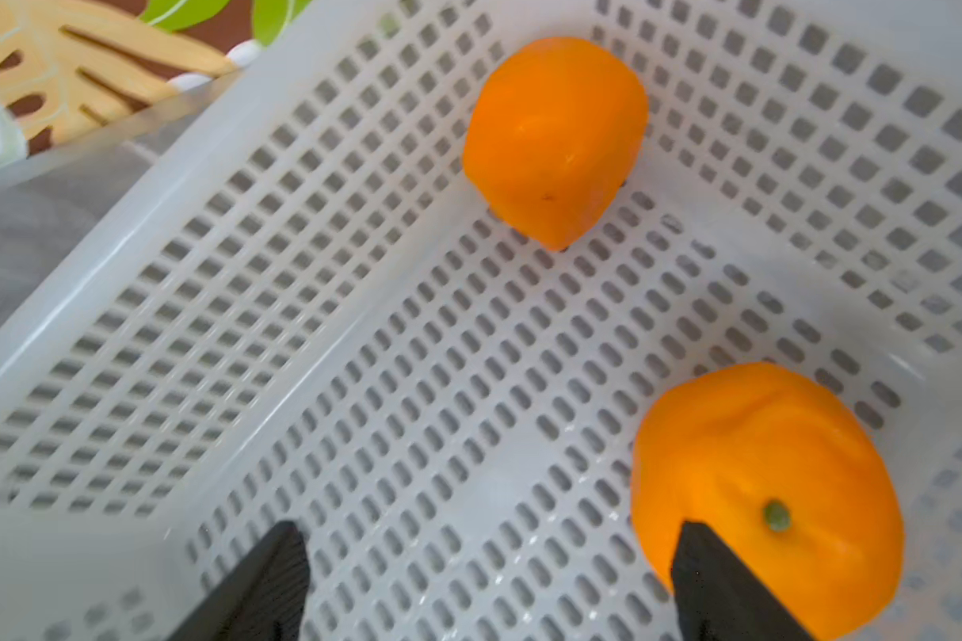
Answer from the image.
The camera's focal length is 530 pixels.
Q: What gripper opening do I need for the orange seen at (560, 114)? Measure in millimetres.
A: Probably around 60 millimetres.
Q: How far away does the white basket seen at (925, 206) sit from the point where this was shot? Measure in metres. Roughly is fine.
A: That's 0.16 metres.
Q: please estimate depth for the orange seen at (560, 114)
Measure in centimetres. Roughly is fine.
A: The camera is 18 centimetres from the orange seen at (560, 114).
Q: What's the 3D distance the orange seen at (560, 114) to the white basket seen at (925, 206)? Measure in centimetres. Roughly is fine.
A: Approximately 11 centimetres.
